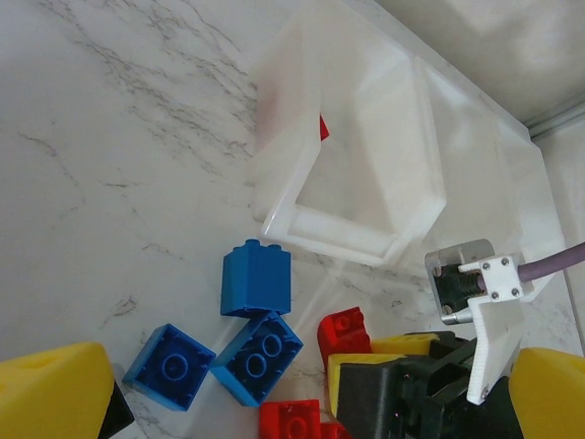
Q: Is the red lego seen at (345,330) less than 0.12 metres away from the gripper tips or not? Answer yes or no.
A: no
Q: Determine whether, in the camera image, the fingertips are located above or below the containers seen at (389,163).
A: below
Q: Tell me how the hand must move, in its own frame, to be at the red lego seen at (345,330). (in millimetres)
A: 24 millimetres right / 119 millimetres down / 144 millimetres forward
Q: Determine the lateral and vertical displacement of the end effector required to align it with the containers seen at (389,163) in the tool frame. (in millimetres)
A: 63 millimetres right / 32 millimetres down
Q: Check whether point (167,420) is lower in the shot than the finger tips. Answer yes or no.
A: yes
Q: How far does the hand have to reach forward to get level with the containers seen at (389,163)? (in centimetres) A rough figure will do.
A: roughly 25 centimetres
